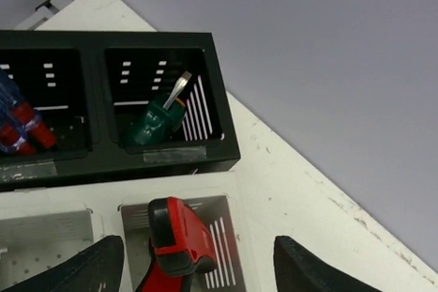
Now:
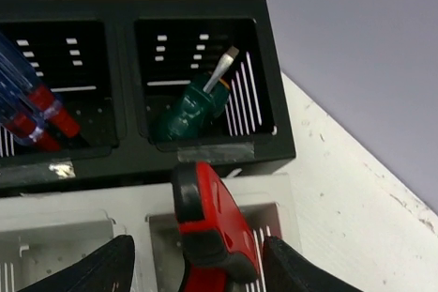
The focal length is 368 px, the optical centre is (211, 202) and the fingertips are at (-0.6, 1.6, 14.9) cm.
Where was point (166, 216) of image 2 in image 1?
[135, 206]
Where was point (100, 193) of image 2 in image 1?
[79, 188]
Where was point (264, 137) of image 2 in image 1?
[214, 142]
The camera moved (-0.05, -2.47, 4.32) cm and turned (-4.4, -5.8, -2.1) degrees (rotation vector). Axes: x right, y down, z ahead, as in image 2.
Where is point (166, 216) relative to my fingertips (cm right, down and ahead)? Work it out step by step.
In image 1: (135, 206)
Lens distortion: small
Corrected for the turn = (135, 206) rotated by (4.4, 5.8, 2.1) degrees = (173, 176)
Parallax in y = 176 - 216 = -40 px
Pixels from centre = 176 - 202 = -26 px
Depth = (focal length * move down - pixels from centre * move ahead) / parallax = (368 * (-2.47) - (-26) * 4.32) / (-40) = (-908.96 - (-112.32)) / (-40) = -796.64 / (-40) = 19.9 cm
Right of the camera = (x - centre x) * depth / focal length = (166 - 211) * 19.9 / 368 = -2.4 cm
Down from the camera = (y - centre y) * depth / focal length = (216 - 202) * 19.9 / 368 = 0.8 cm
From the fingertips = (right, down, depth) - fingertips = (-2.4, 0.8, 19.9) - (-0.6, 1.6, 14.9) = (-1.8, -0.8, 5.0) cm
Between the fingers? no
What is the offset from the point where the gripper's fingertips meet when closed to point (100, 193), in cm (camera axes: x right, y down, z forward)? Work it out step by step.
In image 1: (79, 188)
Lens distortion: small
Corrected for the turn = (79, 188) rotated by (4.4, 5.8, 2.1) degrees = (120, 156)
Parallax in y = 156 - 193 = -37 px
Pixels from centre = 156 - 202 = -46 px
Depth = (focal length * move down - pixels from centre * move ahead) / parallax = (368 * (-2.47) - (-46) * 4.32) / (-37) = (-908.96 - (-198.72)) / (-37) = -710.24 / (-37) = 19.2 cm
Right of the camera = (x - centre x) * depth / focal length = (100 - 211) * 19.2 / 368 = -5.8 cm
Down from the camera = (y - centre y) * depth / focal length = (193 - 202) * 19.2 / 368 = -0.5 cm
From the fingertips = (right, down, depth) - fingertips = (-5.8, -0.5, 19.2) - (-0.6, 1.6, 14.9) = (-5.2, -2.1, 4.3) cm
Between the fingers? no
